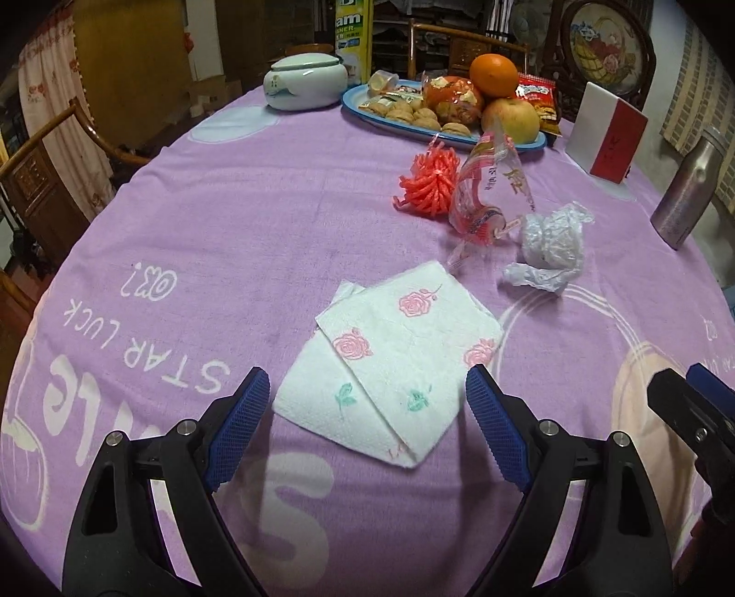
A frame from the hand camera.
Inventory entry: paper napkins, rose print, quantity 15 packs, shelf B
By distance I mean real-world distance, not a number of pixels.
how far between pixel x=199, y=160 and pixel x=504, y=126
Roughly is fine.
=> Roughly 15 in.
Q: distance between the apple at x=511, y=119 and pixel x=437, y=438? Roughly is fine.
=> Roughly 14 in.
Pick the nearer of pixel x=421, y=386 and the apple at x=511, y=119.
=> Pixel x=421, y=386.
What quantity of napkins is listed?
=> 15 packs
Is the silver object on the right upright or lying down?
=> It is standing upright.
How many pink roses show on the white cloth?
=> three pink roses
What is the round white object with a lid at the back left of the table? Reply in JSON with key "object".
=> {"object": "lidded pot"}
